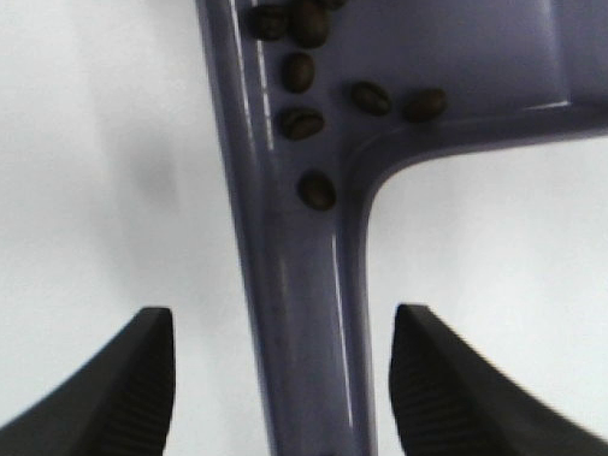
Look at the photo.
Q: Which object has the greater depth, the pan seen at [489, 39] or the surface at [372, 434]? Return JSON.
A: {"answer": "surface at [372, 434]"}
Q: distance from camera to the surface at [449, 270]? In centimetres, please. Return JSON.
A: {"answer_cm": 17.0}
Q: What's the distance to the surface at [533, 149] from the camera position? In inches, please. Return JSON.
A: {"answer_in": 6.3}
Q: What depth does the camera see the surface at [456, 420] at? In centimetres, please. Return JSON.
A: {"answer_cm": 8.8}
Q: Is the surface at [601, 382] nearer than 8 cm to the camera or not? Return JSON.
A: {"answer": false}
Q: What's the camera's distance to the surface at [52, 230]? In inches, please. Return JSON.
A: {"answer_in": 6.1}
